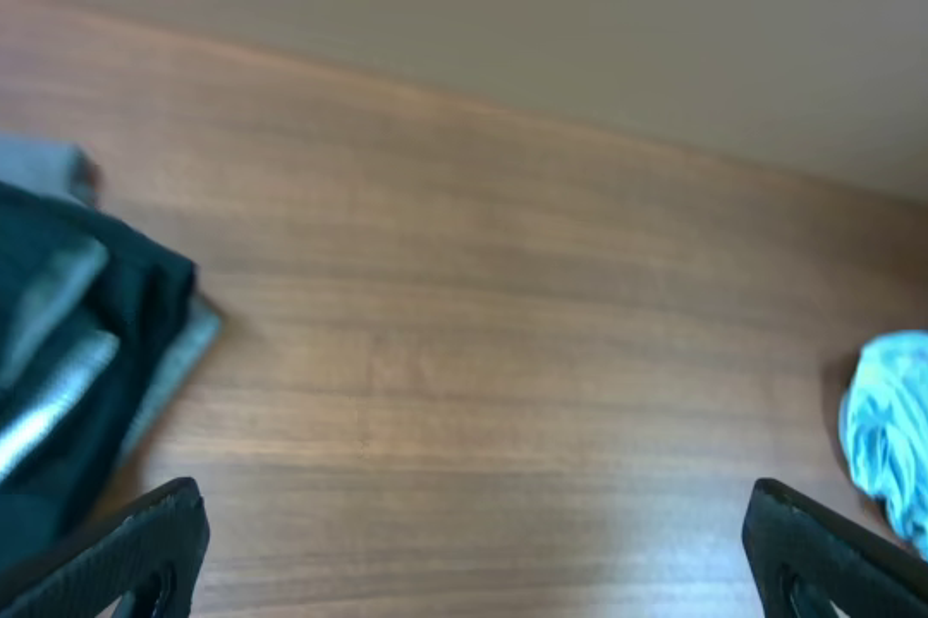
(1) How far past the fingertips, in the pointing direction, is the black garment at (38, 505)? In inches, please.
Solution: roughly 4.7 inches
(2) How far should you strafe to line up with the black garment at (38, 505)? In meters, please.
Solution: 0.207 meters left
